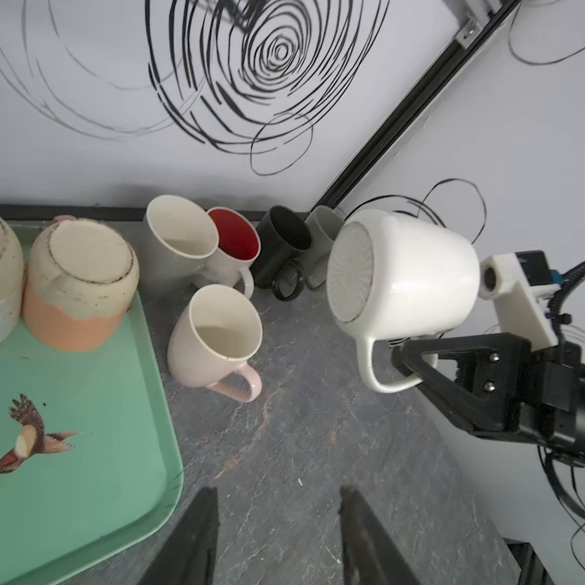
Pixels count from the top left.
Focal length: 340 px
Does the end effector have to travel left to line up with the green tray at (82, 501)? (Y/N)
Y.
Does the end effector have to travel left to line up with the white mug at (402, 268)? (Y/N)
N.
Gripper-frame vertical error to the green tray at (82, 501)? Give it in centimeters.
17.7 cm down.
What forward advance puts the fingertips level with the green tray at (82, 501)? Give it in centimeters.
About 12.2 cm.
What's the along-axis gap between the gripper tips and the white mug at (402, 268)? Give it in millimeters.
About 145 mm.
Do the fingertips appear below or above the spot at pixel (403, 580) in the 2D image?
Above.
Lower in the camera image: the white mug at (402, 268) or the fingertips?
The fingertips.
